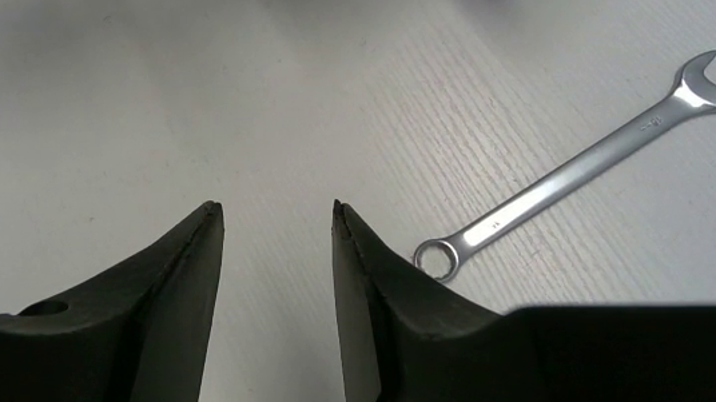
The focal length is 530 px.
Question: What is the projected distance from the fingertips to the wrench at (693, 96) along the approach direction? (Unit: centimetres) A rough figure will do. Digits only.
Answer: 10

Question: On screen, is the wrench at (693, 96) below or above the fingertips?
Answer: above

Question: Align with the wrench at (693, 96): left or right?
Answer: right

